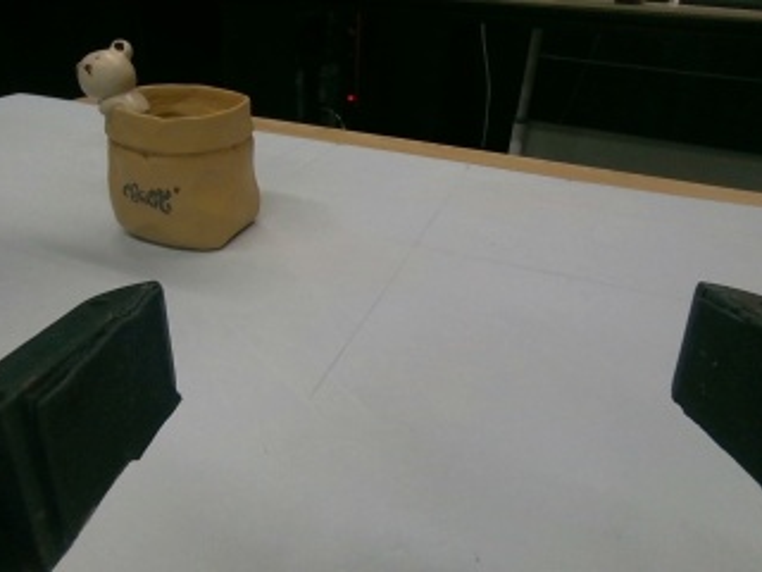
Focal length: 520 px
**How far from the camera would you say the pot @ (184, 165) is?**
267 mm

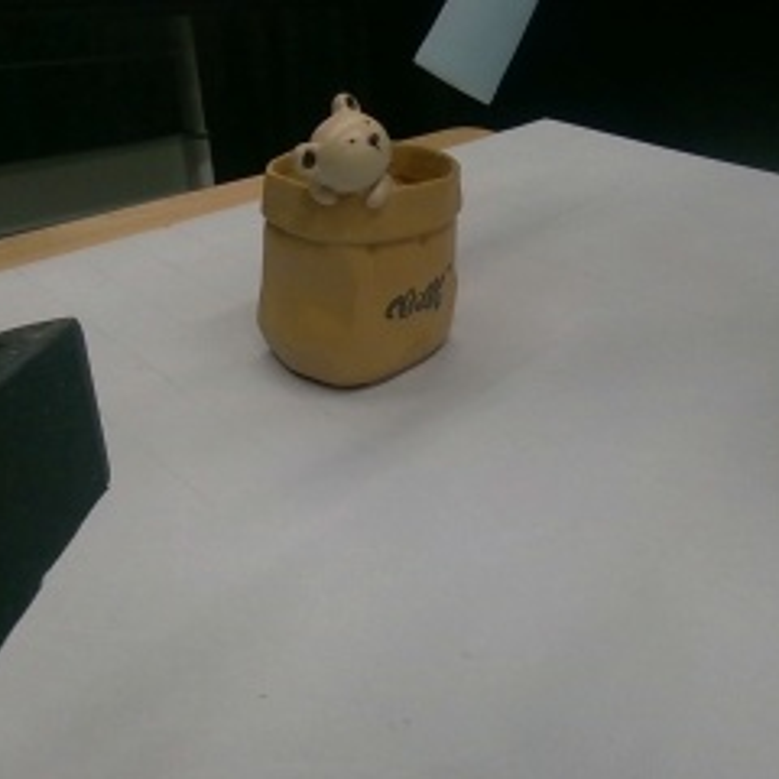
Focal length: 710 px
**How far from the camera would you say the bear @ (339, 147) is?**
224 mm

